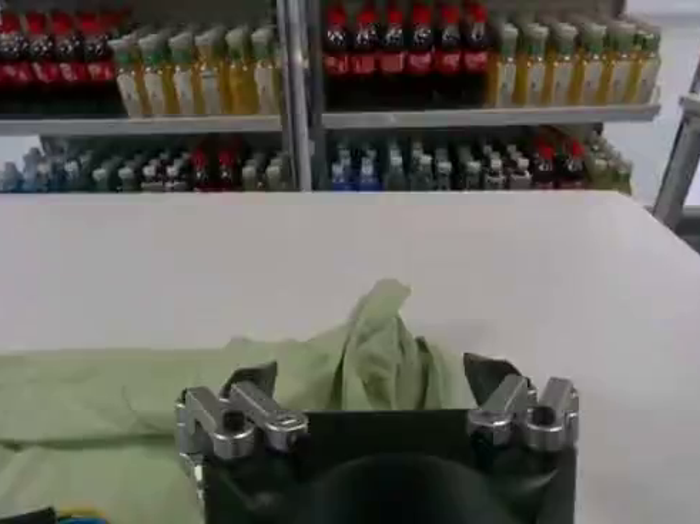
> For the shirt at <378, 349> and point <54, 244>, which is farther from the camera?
Point <54, 244>
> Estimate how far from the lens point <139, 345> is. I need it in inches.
About 14.1 in
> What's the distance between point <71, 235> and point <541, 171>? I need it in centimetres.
About 117.1 cm
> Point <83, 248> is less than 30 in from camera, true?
Yes
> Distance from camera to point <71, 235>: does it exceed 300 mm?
Yes
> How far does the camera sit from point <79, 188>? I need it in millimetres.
About 1395 mm
